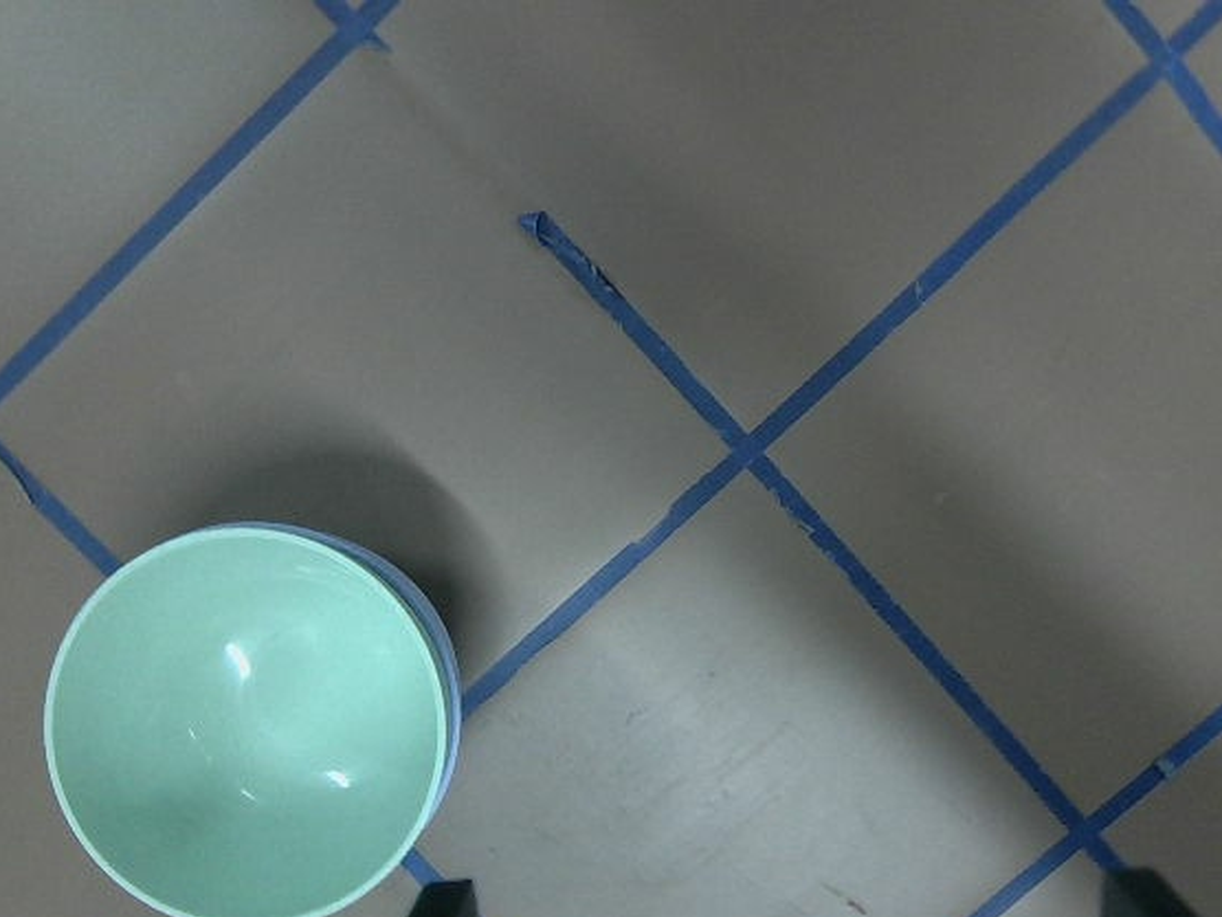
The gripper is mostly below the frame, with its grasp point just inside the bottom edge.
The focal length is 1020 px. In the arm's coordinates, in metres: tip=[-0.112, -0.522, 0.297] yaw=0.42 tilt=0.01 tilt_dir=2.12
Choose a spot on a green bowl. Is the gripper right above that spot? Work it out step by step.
Green bowl: pixel (249, 693)
Where the gripper would land: (736, 589)
Error right in the picture ≈ -0.215 m
Error up in the picture ≈ -0.040 m
Picture right, in the arm's axes = (cos(yaw), sin(yaw)) = (cos(0.42), sin(0.42)) = (0.913, 0.408)
Picture up, in the arm's axes = (-sin(yaw), cos(yaw)) = (-0.408, 0.913)
Move = error right × picture right + error up × picture up = -0.215 × (0.913, 0.408) + (-0.040) × (-0.408, 0.913) = (-0.180, -0.124) m
Target = tip + move = (-0.112, -0.522) + (-0.180, -0.124) = (-0.292, -0.646) m
Distance to move = √((-0.180)² + (-0.124)²) = 0.219 m
Lined up (within 0.02 m)? 0.219 ≥ 0.02, so no
